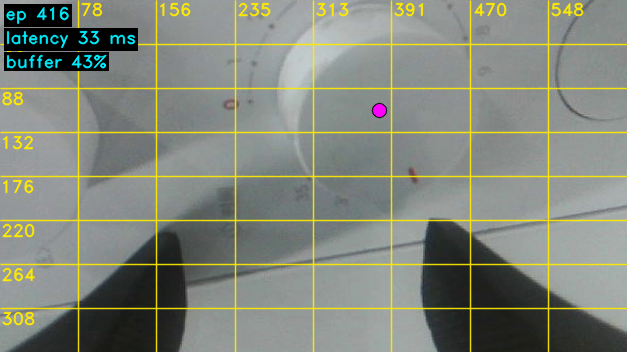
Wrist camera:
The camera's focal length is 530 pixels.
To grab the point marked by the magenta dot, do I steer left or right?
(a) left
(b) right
b

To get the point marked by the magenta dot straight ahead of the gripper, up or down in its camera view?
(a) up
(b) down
a

